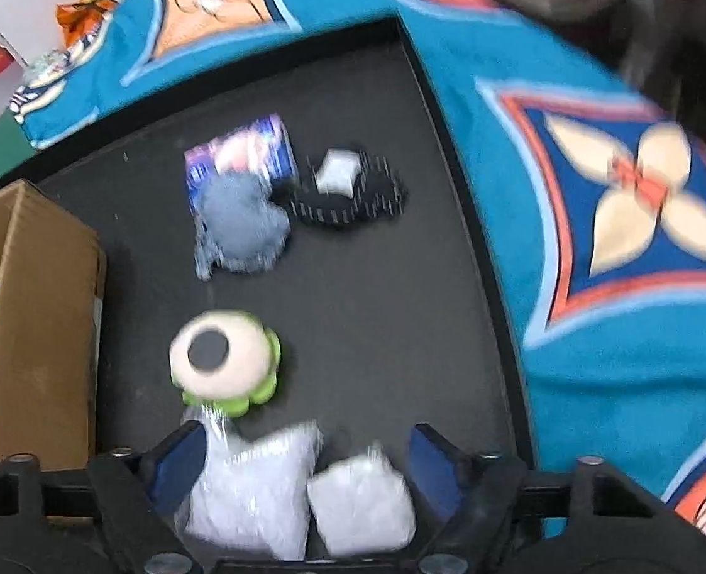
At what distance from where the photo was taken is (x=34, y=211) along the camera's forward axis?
228 mm

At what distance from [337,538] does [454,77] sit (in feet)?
0.967

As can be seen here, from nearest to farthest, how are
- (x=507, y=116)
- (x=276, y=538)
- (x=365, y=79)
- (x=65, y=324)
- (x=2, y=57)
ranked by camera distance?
1. (x=276, y=538)
2. (x=65, y=324)
3. (x=507, y=116)
4. (x=365, y=79)
5. (x=2, y=57)

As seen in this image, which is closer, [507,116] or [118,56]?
[507,116]

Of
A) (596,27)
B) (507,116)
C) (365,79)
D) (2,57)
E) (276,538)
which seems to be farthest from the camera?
(2,57)

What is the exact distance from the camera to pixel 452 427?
22.2cm

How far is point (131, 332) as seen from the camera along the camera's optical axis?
0.279m

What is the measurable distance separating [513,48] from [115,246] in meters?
0.330

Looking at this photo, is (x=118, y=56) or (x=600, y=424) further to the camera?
(x=118, y=56)

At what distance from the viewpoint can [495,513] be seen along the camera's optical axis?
6.9 cm

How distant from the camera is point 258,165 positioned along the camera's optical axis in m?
0.278

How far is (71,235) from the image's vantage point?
0.256 m

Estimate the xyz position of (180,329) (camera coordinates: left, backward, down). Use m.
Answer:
(0.105, -0.272, 0.026)

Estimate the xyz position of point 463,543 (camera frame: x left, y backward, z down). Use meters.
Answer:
(-0.017, -0.061, 0.037)

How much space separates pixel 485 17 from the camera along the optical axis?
320mm

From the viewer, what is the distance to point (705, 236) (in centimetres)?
22.5

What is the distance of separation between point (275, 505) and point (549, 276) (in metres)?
0.183

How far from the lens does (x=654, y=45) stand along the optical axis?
45.9cm

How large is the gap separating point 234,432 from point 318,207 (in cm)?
13.4

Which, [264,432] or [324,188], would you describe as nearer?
[264,432]

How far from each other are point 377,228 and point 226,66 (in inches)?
7.00

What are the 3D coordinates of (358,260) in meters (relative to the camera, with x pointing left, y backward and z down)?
(-0.003, -0.266, -0.015)
